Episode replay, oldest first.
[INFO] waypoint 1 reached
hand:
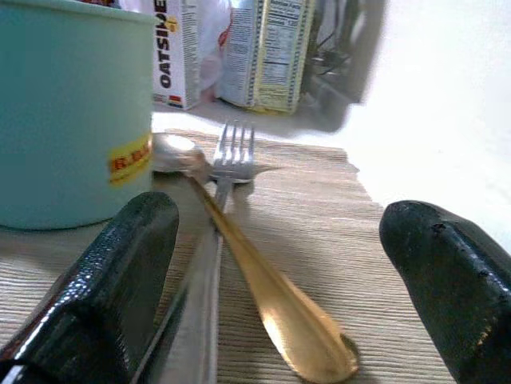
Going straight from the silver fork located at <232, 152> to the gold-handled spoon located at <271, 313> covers 14 cm.
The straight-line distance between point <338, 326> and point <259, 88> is 31 cm.
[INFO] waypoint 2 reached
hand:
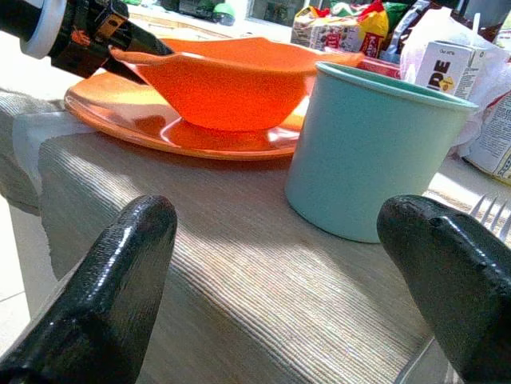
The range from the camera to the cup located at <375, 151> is 15 cm.
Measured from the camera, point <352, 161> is 16 cm away.
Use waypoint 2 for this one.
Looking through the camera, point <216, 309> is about 12 cm away.
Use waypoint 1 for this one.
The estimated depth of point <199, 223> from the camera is 15 cm.
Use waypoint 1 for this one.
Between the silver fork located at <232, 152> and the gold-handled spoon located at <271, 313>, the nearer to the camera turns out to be the gold-handled spoon.
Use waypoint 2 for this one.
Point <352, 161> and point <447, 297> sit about 9 cm from each other.
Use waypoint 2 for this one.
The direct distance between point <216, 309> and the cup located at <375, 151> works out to 10 cm.
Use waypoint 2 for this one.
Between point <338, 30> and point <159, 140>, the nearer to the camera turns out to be point <159, 140>.
